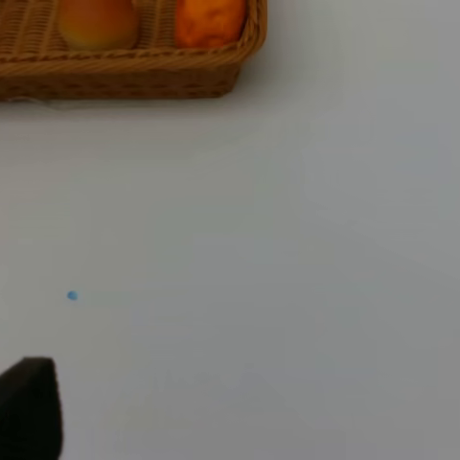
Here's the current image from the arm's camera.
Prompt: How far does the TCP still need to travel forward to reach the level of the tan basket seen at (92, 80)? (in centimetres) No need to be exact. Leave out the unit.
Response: 37

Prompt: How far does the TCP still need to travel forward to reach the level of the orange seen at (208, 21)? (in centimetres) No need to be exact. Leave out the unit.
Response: 37

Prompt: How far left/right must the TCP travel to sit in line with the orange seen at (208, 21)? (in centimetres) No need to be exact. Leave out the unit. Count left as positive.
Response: 4

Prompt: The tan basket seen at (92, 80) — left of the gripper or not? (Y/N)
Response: Y

